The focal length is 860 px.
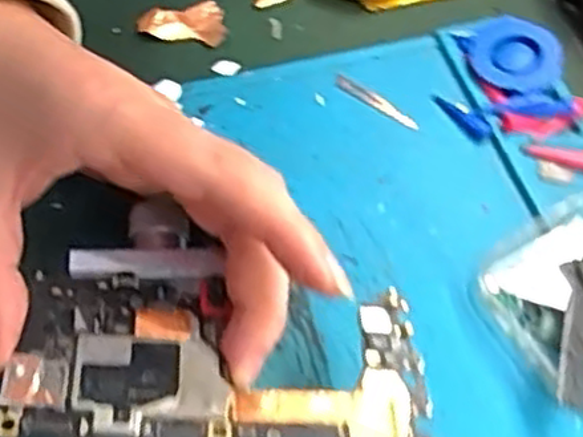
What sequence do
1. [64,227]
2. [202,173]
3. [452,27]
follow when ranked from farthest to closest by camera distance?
[452,27], [64,227], [202,173]

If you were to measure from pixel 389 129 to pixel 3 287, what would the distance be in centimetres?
17.1

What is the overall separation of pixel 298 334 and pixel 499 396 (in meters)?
0.07

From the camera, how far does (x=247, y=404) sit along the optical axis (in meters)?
0.25

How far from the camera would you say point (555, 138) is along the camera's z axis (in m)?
0.35

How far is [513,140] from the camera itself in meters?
0.35

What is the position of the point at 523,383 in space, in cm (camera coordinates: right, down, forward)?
(7.8, 5.5, 29.9)

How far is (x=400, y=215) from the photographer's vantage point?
32.8cm

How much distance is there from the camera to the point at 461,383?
299mm

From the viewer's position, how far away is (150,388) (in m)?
0.24

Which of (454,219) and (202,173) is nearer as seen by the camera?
(202,173)

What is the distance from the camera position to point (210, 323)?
0.860 ft

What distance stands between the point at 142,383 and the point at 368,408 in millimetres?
65

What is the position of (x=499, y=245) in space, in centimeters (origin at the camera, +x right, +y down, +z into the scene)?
(7.5, 0.9, 32.0)

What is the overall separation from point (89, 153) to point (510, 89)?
0.19 m

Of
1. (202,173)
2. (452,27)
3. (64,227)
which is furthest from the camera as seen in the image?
(452,27)

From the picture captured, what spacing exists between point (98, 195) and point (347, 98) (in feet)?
0.36

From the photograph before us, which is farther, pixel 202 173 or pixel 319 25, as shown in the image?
pixel 319 25

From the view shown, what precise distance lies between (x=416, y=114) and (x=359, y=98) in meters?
0.02

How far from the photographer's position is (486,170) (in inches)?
13.43

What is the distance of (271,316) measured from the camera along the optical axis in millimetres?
249

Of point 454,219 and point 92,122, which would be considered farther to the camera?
point 454,219

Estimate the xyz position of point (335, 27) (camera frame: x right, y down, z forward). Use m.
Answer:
(0.019, -0.084, 0.377)
